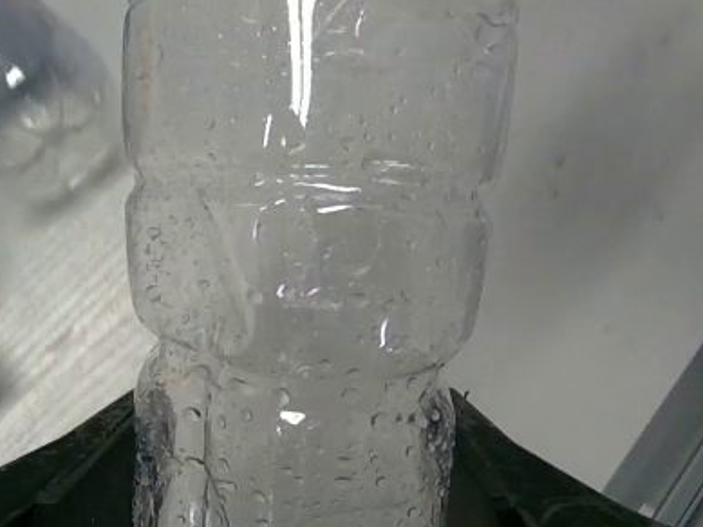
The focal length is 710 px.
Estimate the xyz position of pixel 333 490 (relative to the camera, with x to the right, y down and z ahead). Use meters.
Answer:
(-0.003, 0.037, 0.112)

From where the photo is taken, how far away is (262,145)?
0.114 metres

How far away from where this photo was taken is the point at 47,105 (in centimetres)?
24.7

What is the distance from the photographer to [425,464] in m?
0.120

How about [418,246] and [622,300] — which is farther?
[622,300]

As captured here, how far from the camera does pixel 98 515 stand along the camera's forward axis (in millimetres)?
98

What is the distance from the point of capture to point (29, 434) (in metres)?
0.255

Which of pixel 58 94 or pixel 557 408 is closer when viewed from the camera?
pixel 58 94

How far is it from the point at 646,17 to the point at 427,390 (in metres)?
0.331

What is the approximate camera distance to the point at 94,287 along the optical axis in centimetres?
27.6

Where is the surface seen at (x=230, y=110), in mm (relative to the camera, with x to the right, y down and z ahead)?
(-20, -24, 116)

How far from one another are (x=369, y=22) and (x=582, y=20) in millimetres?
290

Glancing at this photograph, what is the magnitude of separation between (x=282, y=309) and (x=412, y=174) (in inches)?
1.22

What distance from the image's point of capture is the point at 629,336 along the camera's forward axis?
32.6cm

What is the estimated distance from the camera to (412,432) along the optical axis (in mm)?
119

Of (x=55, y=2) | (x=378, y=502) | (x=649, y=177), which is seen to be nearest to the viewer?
(x=378, y=502)

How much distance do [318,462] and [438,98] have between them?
63 mm
